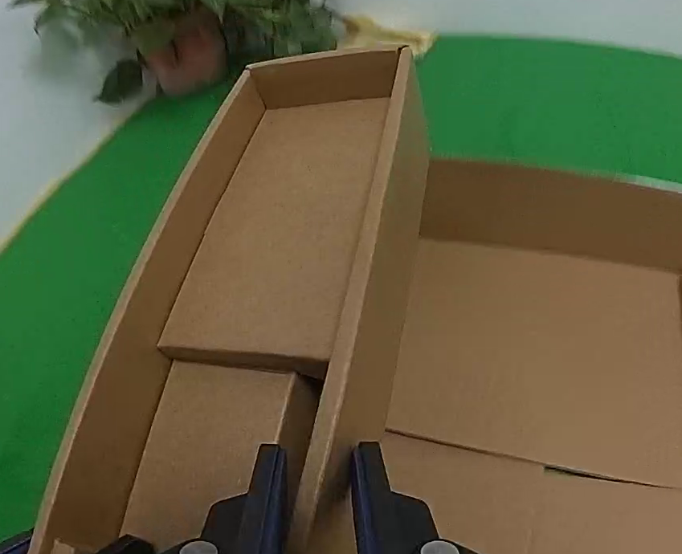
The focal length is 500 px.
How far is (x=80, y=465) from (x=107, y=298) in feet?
1.532

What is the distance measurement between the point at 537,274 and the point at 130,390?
0.331 m

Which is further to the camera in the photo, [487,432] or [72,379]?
[72,379]

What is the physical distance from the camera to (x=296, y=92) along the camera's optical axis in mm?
232

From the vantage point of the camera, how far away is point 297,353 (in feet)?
0.499

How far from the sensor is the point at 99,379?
14.5 centimetres

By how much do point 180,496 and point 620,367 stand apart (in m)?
0.314

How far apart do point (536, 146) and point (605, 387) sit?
32.2cm

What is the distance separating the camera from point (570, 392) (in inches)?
12.52

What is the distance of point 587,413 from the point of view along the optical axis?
0.305 m

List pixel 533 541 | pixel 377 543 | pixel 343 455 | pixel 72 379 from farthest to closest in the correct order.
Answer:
1. pixel 72 379
2. pixel 533 541
3. pixel 343 455
4. pixel 377 543

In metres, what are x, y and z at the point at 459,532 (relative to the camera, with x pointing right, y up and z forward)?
(0.077, -0.160, 0.277)

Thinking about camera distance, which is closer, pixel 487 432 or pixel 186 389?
pixel 186 389

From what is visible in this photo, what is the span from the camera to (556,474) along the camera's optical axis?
0.285 m

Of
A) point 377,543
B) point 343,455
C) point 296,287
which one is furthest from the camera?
point 296,287

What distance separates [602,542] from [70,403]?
0.507 metres

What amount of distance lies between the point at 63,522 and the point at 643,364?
36.8 cm

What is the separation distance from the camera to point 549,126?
556 mm

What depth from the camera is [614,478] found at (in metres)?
0.271

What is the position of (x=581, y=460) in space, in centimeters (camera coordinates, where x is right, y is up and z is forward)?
(16.2, -11.8, 28.5)

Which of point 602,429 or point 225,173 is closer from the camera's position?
point 225,173

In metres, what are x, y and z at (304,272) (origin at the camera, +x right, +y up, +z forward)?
(-0.012, 0.002, 0.171)

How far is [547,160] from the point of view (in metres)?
0.514
